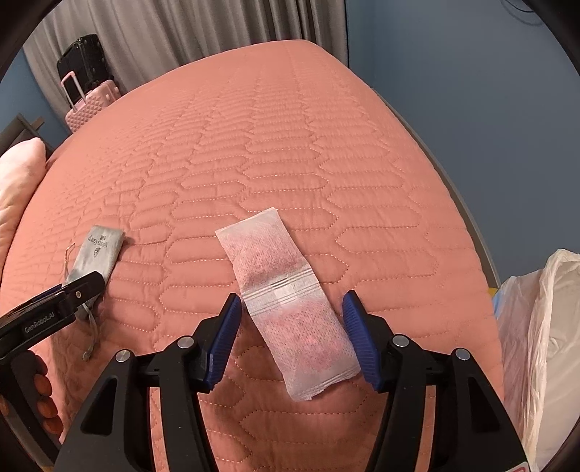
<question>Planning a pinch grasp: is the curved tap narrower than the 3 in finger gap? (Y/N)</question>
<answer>not in the image</answer>
